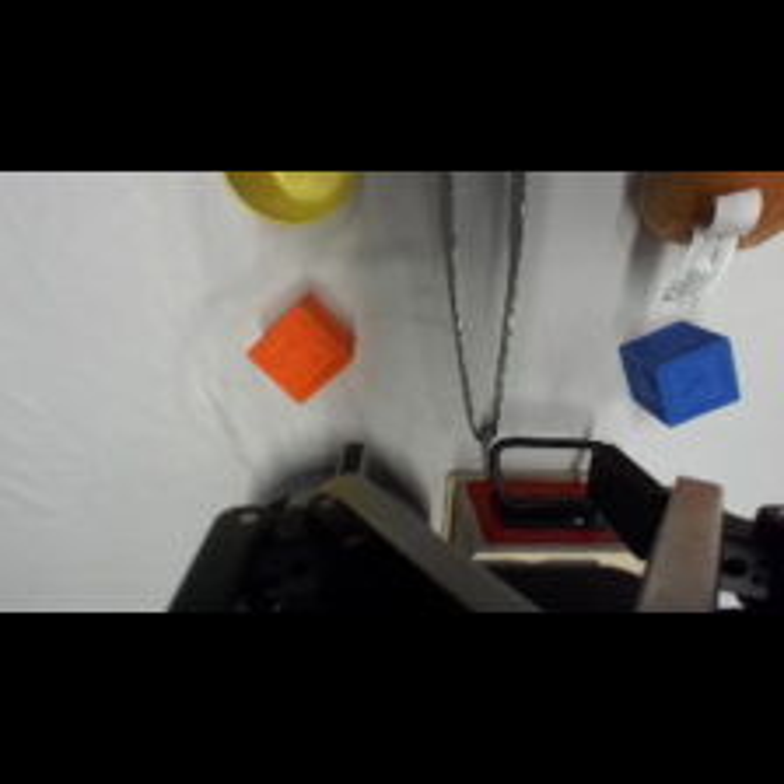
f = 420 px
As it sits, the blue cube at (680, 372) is 5.0 centimetres tall.
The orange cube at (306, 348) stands 5.1 centimetres high.
